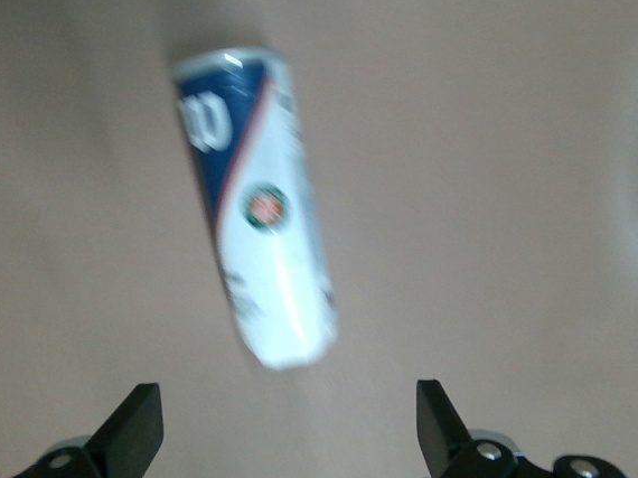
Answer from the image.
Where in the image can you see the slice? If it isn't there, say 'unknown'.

unknown

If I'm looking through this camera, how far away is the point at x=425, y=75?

35 cm

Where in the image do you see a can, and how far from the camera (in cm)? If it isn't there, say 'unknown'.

x=257, y=251, 30 cm

